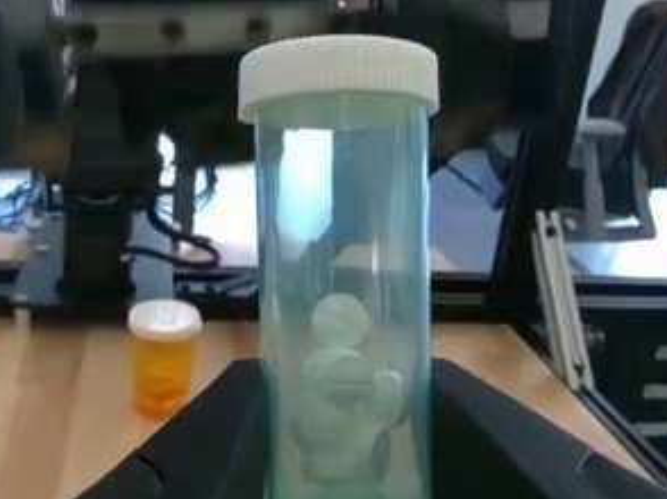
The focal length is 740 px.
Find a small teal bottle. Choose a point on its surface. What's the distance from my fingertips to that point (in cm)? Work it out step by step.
Where the fingertips would meet: pixel (339, 396), depth ≈ 11.0 cm
Small teal bottle: pixel (336, 91), depth ≈ 9.4 cm
Forward = object depth - fingertip depth = 9.4 - 11.0 = -1.6 cm
Right of the fingertips ≈ -0.2 cm
Down from the fingertips ≈ -4.2 cm
Distance = sqrt(forward^2 + right^2 + down^2) = sqrt((-1.6)^2 + (-0.2)^2 + (-4.2)^2) = 4.5 cm
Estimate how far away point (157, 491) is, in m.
0.07
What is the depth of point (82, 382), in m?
0.51
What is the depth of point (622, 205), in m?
2.27
